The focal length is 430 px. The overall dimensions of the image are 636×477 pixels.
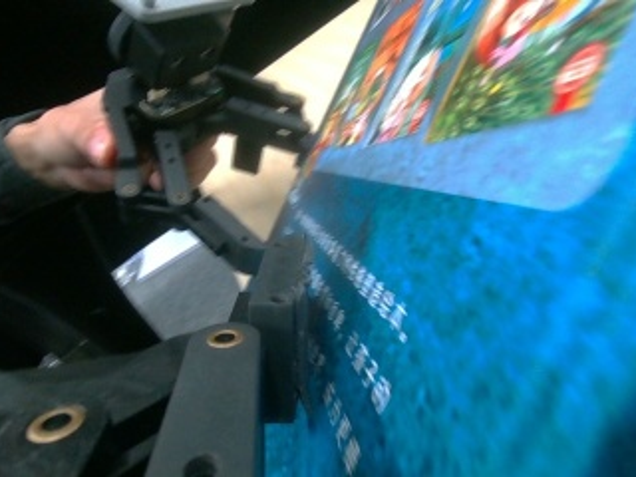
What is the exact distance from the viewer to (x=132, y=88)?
0.219 metres

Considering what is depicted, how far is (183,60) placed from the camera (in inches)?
8.03

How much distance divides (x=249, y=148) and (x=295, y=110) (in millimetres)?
35

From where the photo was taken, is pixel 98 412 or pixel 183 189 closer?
pixel 98 412

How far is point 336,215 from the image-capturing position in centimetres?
14.3

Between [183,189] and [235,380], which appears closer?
[235,380]

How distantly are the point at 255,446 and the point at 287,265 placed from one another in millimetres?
47

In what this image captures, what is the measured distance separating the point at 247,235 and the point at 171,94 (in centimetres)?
9.2

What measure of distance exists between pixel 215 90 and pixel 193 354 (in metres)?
0.196

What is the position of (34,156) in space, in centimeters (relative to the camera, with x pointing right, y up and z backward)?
(-18.4, 5.4, -27.9)

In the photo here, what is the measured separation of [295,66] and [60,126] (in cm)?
30.5

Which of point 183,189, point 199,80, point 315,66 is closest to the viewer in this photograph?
point 183,189

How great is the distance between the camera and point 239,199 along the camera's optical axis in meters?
0.343

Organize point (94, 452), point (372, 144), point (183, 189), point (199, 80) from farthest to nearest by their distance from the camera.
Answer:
point (199, 80) → point (183, 189) → point (372, 144) → point (94, 452)

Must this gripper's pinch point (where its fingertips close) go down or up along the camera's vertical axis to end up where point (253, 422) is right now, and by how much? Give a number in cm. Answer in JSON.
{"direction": "down", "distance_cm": 1.7}

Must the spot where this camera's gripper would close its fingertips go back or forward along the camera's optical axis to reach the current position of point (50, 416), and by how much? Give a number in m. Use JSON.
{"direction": "back", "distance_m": 0.055}

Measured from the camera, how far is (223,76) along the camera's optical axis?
9.80 inches

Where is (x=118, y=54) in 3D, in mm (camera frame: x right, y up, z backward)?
(-96, 89, -207)

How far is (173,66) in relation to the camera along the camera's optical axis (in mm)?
203

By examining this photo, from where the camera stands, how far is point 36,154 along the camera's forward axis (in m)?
0.276

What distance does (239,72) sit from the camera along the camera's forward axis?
255 millimetres

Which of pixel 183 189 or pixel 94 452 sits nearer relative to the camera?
pixel 94 452

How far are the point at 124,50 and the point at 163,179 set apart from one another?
2.66 inches

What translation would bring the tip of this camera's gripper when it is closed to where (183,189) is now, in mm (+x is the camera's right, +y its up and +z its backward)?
(-69, 28, -82)

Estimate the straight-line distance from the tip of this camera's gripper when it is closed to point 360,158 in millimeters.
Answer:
46

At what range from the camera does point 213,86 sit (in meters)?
0.234

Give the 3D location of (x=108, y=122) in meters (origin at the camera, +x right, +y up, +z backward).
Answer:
(-0.103, 0.057, -0.212)
